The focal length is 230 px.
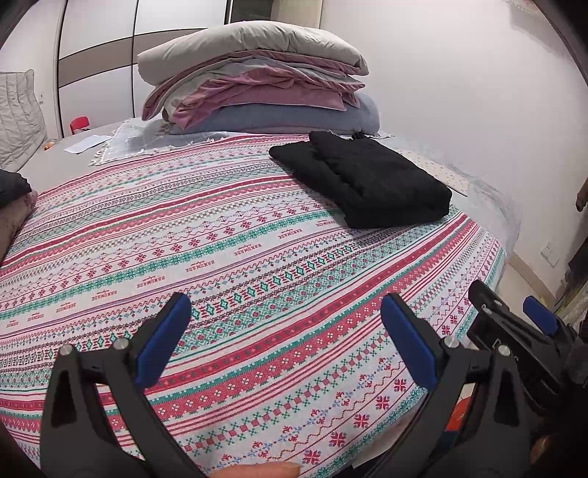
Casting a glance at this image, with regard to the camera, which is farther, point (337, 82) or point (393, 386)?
point (337, 82)

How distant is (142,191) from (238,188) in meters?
0.195

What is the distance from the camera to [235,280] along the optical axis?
250mm

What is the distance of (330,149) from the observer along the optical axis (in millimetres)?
392

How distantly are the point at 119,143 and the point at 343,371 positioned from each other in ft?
3.058

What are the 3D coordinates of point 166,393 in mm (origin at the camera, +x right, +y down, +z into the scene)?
(-103, 136, 138)

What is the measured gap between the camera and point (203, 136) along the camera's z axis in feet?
2.016

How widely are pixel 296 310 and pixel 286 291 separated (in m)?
0.026

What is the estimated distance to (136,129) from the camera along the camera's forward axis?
76.7 cm

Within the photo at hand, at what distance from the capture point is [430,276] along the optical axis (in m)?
0.281

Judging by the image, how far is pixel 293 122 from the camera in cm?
74.1

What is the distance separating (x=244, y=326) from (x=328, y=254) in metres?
0.147

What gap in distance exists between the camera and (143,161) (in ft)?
1.597

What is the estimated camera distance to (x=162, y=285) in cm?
22.6

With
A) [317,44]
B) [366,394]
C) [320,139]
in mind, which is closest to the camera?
[366,394]

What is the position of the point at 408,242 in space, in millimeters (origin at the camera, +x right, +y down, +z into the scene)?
(204, 11, 340)

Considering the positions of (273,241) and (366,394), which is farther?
(273,241)

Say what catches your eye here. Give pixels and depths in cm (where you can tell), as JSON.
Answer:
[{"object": "folded black garment", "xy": [367, 183], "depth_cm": 31.3}, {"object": "wardrobe", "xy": [103, 55]}]
